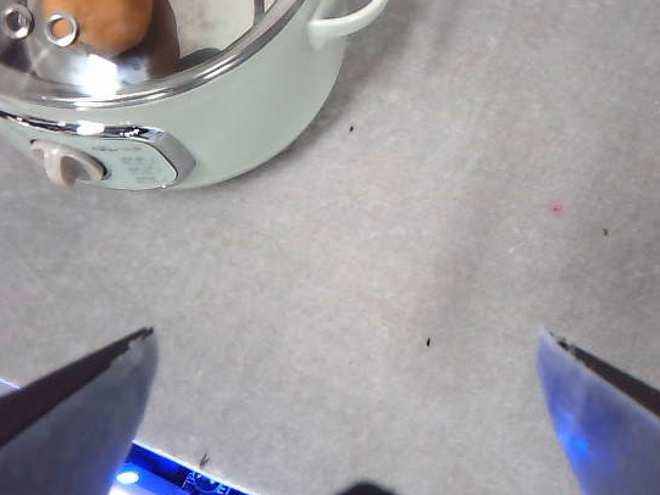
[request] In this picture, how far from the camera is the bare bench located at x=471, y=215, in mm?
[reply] about 394 millimetres
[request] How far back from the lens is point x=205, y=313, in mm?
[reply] about 386 millimetres
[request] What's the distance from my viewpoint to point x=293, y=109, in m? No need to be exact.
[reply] about 0.35 metres
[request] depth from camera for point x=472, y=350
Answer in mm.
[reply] about 372 millimetres
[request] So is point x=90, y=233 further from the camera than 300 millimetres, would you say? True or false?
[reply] true
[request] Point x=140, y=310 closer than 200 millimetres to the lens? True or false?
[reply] false
